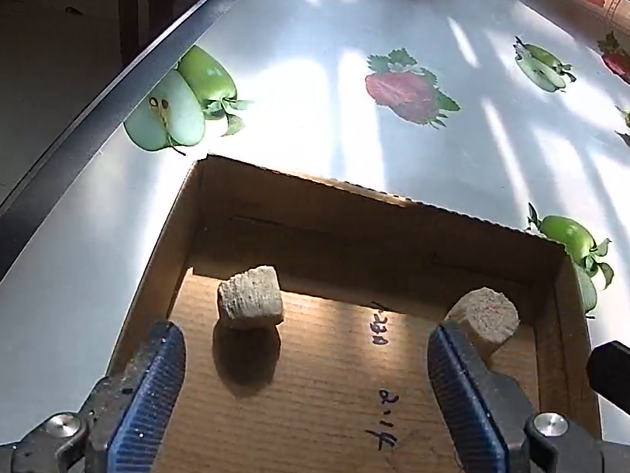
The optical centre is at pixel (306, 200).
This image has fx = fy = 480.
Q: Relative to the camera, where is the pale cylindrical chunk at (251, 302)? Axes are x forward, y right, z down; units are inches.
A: (7.5, -0.9, 1.6)
